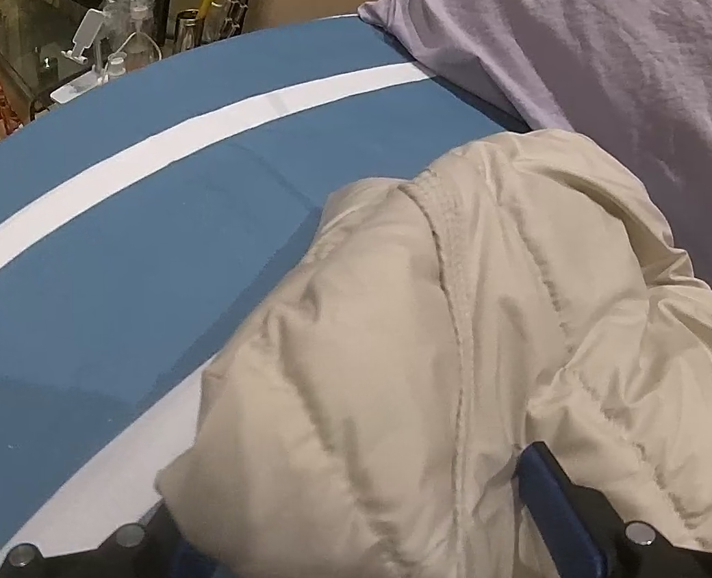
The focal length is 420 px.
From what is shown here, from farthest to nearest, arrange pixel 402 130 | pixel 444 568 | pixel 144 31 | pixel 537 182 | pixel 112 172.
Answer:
pixel 144 31
pixel 402 130
pixel 112 172
pixel 537 182
pixel 444 568

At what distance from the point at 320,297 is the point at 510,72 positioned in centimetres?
33.1

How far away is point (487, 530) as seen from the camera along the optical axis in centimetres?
9.3

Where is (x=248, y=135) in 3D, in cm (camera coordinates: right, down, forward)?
(-6.4, -9.2, 23.3)

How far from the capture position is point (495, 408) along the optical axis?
0.107 metres

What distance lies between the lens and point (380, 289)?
100 millimetres

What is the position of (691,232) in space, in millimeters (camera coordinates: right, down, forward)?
(306, -65, 297)

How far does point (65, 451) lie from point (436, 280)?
5.65 inches

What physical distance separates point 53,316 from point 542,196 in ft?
0.657

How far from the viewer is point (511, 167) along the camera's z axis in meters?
0.142

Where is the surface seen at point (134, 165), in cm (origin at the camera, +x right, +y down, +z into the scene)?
(-11.9, -6.9, 19.8)

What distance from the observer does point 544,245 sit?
5.25 inches

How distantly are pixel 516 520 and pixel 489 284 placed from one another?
69 millimetres

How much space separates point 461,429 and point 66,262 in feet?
0.580

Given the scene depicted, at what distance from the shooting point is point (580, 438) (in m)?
0.109

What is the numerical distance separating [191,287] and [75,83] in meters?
0.720

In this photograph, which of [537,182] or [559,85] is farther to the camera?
[559,85]

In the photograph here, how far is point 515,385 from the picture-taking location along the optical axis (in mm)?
114

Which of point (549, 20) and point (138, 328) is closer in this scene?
point (138, 328)

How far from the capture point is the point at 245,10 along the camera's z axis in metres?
0.637

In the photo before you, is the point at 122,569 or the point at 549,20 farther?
the point at 549,20

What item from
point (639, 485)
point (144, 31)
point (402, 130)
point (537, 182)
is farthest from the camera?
point (144, 31)

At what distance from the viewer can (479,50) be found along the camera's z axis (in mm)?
321
